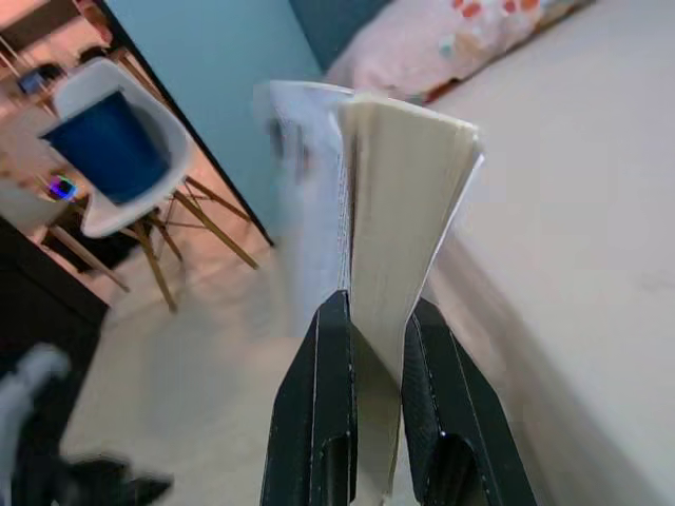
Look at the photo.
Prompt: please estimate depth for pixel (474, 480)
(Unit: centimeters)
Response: 6.3

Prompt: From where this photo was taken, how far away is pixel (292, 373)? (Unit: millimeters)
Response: 77

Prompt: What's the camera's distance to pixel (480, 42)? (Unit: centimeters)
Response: 83.0

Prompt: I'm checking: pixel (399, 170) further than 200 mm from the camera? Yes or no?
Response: no

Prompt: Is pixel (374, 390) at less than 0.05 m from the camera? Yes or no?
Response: no

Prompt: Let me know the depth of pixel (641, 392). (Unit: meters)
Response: 0.287

